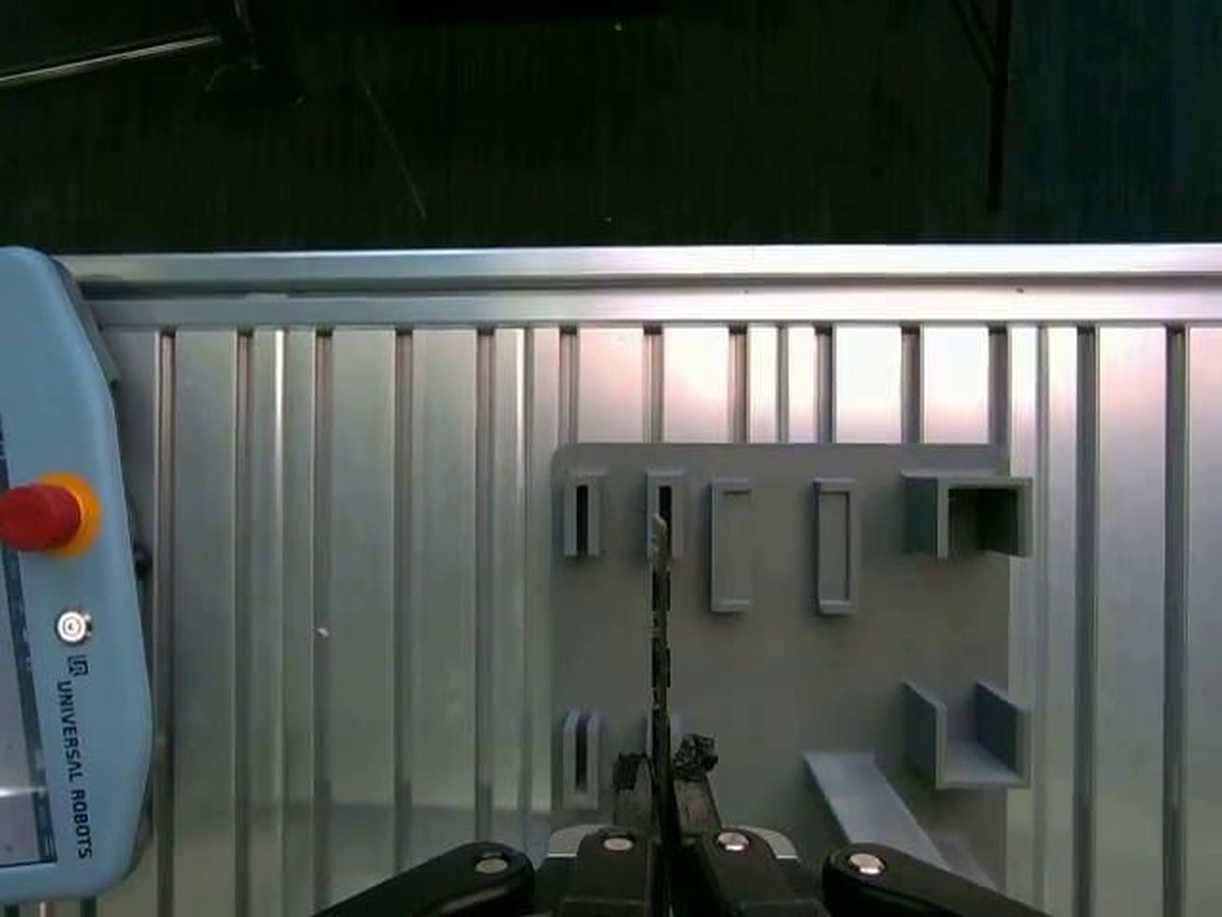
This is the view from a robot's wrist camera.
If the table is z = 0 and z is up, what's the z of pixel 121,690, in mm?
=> 36 mm.
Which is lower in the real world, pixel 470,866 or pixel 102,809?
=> Pixel 102,809.
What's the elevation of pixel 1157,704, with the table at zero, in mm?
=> 0 mm.
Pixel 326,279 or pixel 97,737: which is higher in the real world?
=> Pixel 97,737.
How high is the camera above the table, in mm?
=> 354 mm.
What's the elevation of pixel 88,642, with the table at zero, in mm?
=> 36 mm.
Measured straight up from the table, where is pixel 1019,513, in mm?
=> 45 mm.
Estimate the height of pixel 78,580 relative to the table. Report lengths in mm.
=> 36 mm.
